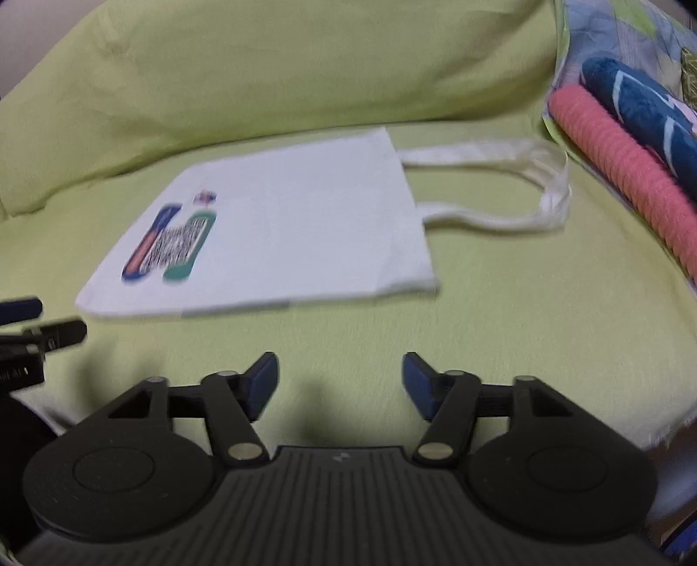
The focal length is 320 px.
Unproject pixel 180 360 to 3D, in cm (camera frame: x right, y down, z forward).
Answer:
(-11.4, 5.4, 21.8)

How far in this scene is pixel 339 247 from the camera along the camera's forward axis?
0.916ft

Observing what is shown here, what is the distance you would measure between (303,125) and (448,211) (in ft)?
1.387

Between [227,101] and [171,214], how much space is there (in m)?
0.316

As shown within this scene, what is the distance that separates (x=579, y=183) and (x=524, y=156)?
123 millimetres

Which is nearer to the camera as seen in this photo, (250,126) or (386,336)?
(386,336)

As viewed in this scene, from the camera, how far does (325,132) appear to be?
1.829 feet

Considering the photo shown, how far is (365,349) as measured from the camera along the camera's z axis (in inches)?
8.28

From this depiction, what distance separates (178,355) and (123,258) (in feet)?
0.637

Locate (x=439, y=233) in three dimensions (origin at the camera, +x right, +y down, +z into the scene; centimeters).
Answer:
(8.9, -4.6, 27.9)

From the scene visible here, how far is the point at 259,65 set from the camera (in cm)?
50.8

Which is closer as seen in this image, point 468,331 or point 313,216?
point 468,331

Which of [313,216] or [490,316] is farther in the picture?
[313,216]

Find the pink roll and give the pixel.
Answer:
(623, 183)

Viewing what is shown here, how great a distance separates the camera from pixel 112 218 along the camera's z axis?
1.430 ft

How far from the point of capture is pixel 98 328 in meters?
0.258

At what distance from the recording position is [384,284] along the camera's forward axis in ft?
0.782

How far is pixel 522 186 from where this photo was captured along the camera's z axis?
1.037ft
